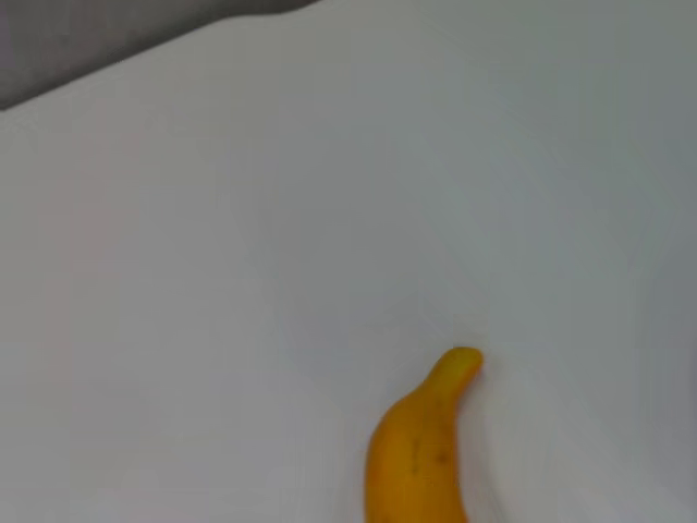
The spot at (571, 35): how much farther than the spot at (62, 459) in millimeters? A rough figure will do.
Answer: 77
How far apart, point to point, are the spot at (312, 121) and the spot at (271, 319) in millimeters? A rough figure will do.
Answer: 137
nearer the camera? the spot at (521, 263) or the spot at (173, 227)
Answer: spot at (521, 263)
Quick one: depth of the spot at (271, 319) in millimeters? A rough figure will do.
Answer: 329
